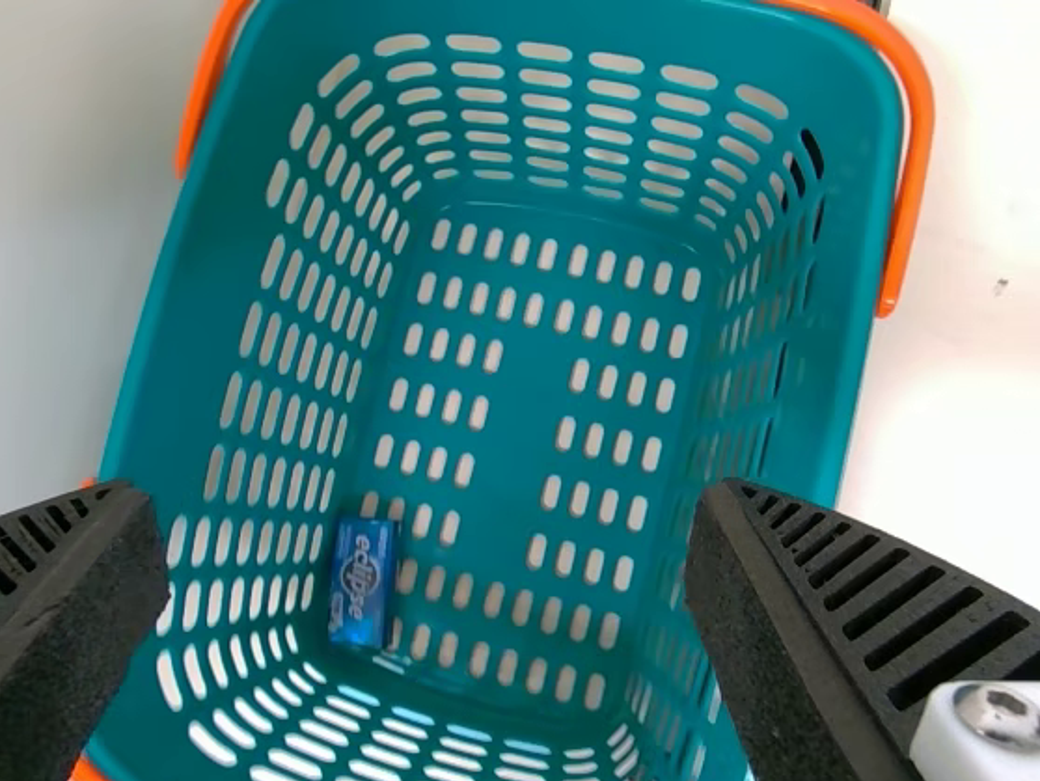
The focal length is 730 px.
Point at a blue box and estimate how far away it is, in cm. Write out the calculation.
Pixel: (362, 554)
Edges: (355, 646), (368, 518)
Span in the image = sqrt((368 - 355)^2 + (646 - 518)^2) = 129 px
Real span ≈ 7.7 cm
Distance from the camera = focal length * real span / span in the image = 730 * 7.7 / 129 = 43.6 cm
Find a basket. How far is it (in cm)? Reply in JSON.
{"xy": [520, 271], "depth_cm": 47.2}
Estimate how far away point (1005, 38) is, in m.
0.310
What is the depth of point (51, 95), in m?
0.417
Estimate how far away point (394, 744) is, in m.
0.378
